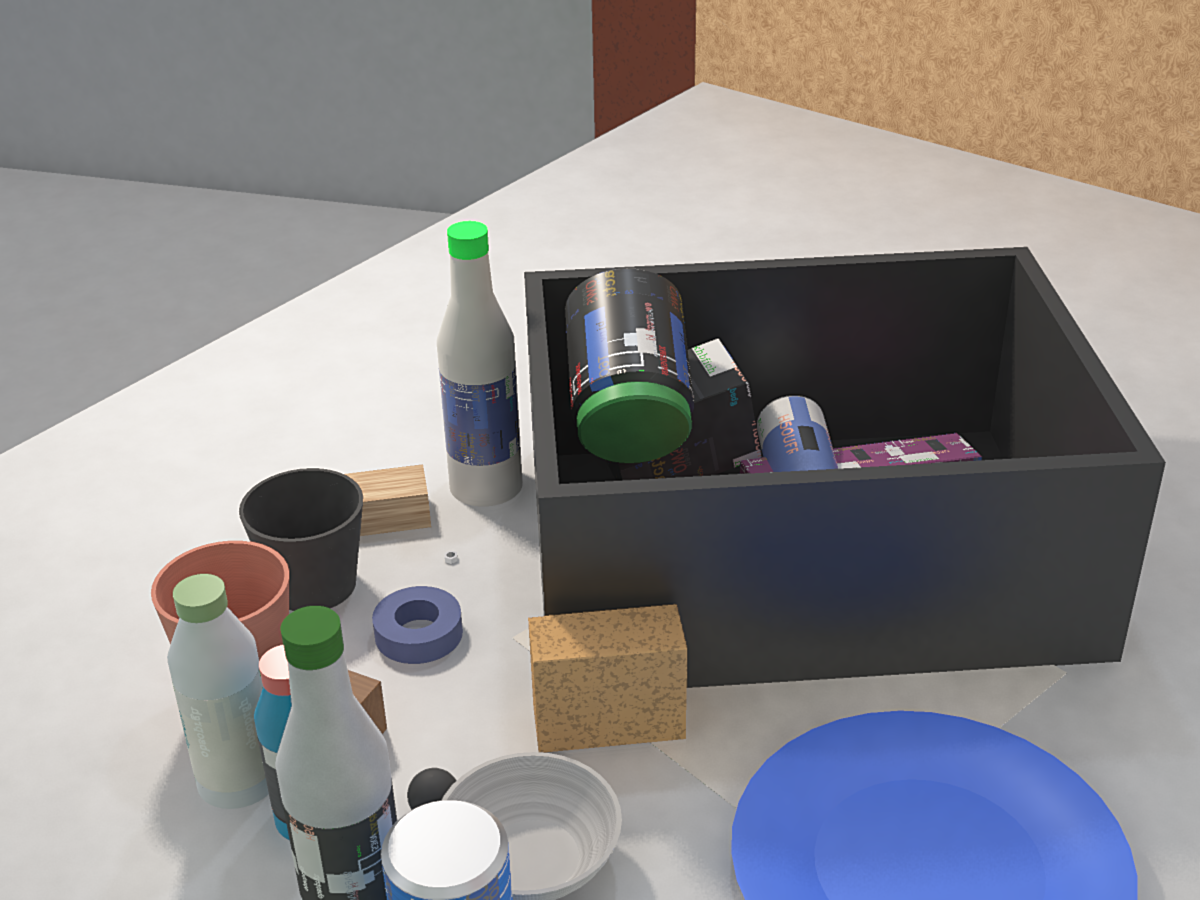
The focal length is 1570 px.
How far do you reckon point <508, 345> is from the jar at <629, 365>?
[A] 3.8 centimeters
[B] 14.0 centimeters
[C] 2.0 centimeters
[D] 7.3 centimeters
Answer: B
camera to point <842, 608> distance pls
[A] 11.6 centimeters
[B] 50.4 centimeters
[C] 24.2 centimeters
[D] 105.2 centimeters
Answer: D
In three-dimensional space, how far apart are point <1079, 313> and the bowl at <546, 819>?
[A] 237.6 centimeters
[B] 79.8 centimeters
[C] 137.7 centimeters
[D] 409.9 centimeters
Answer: B
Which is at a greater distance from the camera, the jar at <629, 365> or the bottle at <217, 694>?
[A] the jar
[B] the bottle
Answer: A
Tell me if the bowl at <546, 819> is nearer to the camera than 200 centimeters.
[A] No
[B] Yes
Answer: B
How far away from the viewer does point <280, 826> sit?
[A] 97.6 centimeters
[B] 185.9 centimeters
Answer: A
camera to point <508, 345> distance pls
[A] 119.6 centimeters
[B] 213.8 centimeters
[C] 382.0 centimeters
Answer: A
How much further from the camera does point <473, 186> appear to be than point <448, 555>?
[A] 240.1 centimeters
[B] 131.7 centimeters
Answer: A
